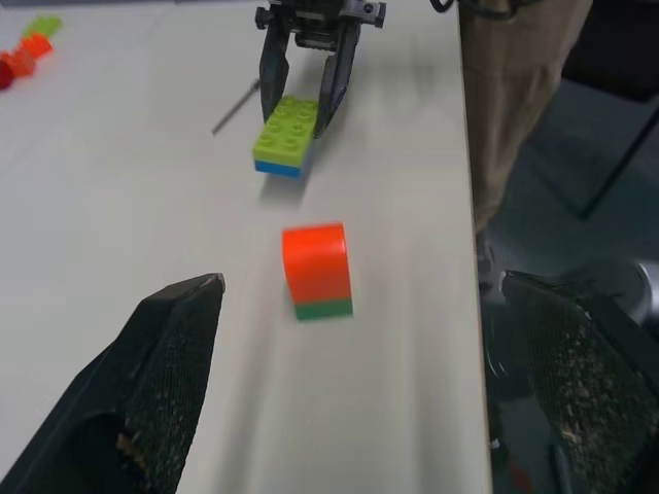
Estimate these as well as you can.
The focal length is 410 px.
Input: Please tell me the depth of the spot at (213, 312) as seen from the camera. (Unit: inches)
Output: Approximately 3.8 inches.
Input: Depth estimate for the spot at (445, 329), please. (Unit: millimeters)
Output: I'd estimate 212 millimeters.
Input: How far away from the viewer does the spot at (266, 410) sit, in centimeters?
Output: Approximately 19.8 centimeters.
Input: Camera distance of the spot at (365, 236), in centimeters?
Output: It's roughly 25.9 centimeters from the lens.
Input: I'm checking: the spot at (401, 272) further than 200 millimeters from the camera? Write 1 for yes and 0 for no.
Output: 1
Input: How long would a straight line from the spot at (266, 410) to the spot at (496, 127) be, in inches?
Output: It's about 29.3 inches.
